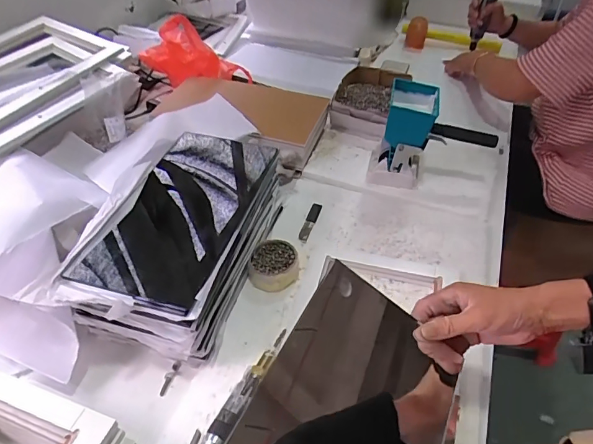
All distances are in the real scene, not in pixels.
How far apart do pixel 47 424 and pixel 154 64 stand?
3.333 feet

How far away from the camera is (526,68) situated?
953mm

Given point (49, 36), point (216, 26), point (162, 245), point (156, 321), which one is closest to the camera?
point (156, 321)

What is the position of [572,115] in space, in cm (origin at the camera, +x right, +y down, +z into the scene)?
(63.0, -24.5, 98.7)

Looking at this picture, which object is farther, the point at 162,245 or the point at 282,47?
the point at 162,245

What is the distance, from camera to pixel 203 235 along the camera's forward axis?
9.339 feet

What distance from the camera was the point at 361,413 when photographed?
2.526ft

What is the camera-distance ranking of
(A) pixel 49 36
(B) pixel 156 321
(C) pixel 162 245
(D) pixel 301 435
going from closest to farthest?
(B) pixel 156 321, (D) pixel 301 435, (A) pixel 49 36, (C) pixel 162 245

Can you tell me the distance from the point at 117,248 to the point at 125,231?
13.0 cm

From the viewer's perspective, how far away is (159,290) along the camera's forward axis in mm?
2345

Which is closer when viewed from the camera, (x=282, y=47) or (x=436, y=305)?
(x=436, y=305)

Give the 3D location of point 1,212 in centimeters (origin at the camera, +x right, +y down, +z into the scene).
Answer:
(-45.9, -1.5, 70.1)

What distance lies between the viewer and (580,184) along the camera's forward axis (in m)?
1.006

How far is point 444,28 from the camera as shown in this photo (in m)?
1.515

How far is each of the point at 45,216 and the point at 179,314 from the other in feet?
0.915

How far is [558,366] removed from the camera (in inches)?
57.68

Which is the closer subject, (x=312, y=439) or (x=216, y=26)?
(x=312, y=439)

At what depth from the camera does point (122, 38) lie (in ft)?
4.735

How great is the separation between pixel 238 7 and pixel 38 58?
946 millimetres

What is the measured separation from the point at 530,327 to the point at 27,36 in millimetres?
1289

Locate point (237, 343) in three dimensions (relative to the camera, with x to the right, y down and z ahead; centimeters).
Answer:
(-9.1, 18.8, 68.5)

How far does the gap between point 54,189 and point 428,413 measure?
0.738m

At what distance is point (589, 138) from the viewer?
0.973m
